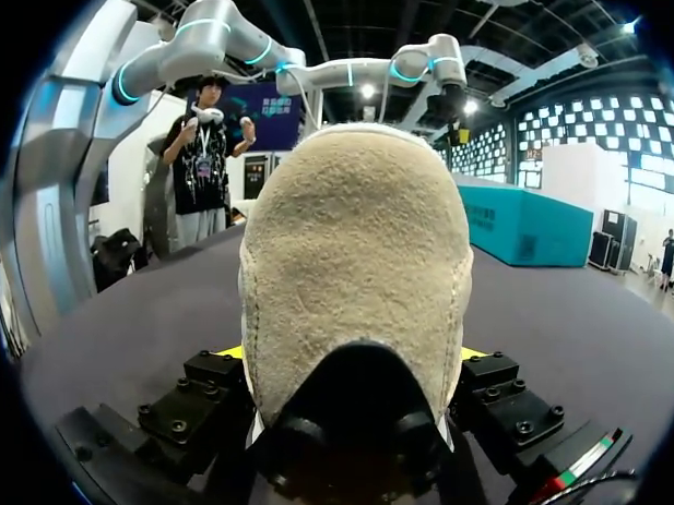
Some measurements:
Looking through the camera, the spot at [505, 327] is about 6.4 in away.
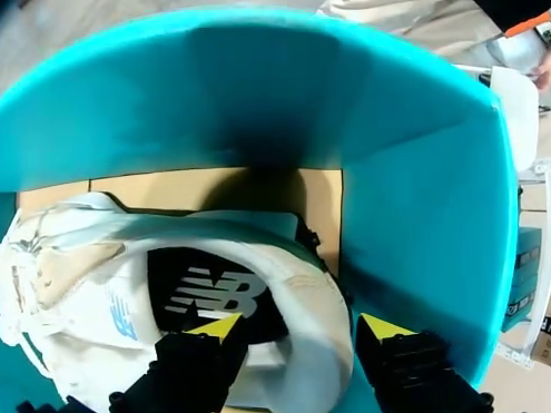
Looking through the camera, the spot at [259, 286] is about 4.8 in away.
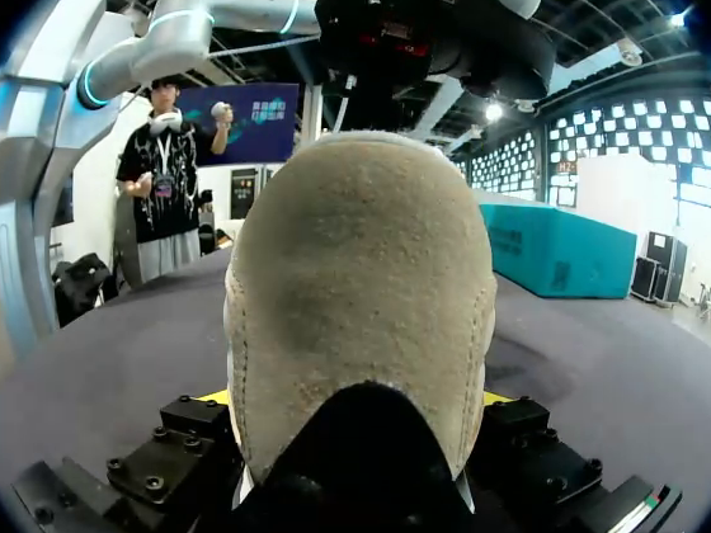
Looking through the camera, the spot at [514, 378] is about 6.2 in away.
